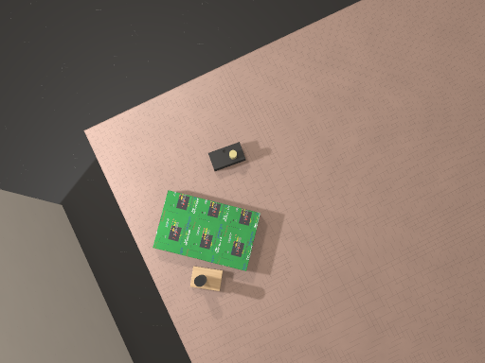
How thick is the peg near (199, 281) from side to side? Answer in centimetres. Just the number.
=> 2.1
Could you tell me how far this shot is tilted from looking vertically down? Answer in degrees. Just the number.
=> 7
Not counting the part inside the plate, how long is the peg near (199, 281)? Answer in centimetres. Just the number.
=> 6.5
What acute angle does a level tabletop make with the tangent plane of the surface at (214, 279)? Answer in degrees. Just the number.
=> 0
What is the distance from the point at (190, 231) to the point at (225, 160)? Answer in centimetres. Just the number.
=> 16.1
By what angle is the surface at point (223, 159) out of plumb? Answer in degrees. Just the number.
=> 89
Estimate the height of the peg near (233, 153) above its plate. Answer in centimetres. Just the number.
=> 2.3
